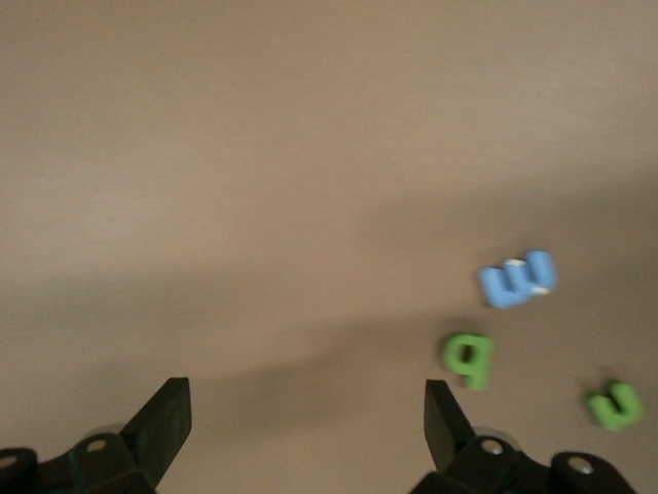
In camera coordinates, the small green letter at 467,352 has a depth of 9.2 inches.
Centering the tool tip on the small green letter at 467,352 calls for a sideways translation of 3.5 inches right.
